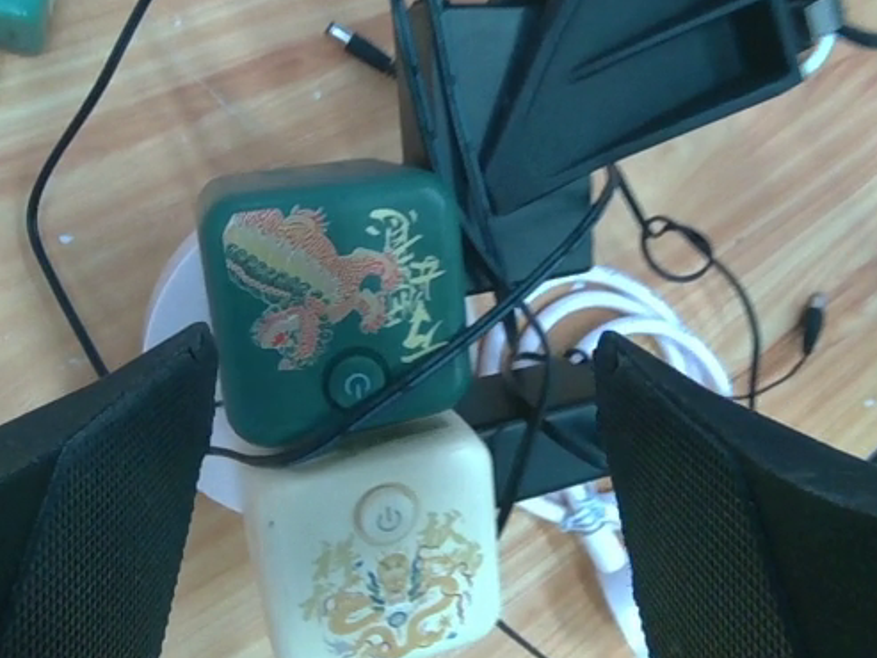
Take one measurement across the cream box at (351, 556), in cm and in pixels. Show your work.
Real size: about 5.3 cm
Edges: (260, 579), (493, 522)
Apparent size = sqrt((493 - 260)^2 + (579 - 522)^2) = 240 px
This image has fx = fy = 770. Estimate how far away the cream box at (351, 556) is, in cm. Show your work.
Depth = focal length * real size / apparent size = 770 * 5.3 / 240 = 17.0 cm
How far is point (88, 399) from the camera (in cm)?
10.4
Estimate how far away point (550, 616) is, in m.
0.280
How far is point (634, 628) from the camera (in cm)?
28.1
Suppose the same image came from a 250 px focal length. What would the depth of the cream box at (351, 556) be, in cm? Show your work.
Depth = focal length * real size / apparent size = 250 * 5.3 / 240 = 5.5 cm
